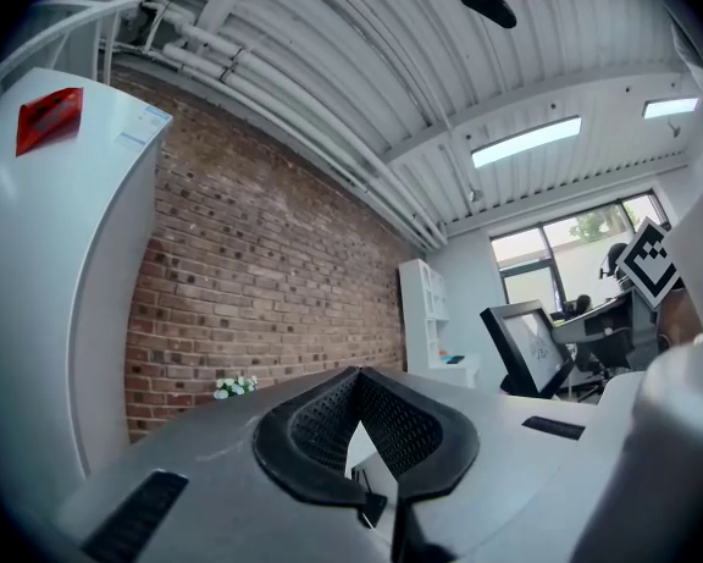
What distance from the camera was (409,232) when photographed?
99.75 inches

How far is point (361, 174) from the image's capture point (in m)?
1.508

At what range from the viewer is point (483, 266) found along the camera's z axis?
7.858 feet

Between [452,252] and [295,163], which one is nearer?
[295,163]

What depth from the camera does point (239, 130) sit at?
936mm

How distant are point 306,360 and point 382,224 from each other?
1701mm

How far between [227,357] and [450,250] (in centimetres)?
310.8

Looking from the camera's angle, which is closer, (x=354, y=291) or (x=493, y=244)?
(x=354, y=291)

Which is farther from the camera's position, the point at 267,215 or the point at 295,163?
the point at 295,163

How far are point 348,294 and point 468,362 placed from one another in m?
1.486

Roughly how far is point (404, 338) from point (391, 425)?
2.036 meters

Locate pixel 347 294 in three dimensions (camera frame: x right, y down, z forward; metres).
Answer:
(-0.033, 0.104, 1.417)

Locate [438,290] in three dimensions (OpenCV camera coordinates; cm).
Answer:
(113.5, 11.4, 227.6)

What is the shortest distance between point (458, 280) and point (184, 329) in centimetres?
307.1

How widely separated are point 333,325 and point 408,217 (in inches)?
62.62

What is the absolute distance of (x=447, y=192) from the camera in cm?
216.3

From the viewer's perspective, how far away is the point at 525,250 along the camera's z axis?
2242 mm

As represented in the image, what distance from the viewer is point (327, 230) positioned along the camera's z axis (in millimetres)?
1400

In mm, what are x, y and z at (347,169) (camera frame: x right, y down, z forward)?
(-40, -999, 1492)

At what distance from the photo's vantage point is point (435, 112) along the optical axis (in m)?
1.199

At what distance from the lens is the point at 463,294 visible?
98.72 inches

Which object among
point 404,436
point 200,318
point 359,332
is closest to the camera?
point 404,436

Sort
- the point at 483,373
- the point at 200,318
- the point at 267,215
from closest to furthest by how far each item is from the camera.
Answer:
the point at 200,318 < the point at 267,215 < the point at 483,373
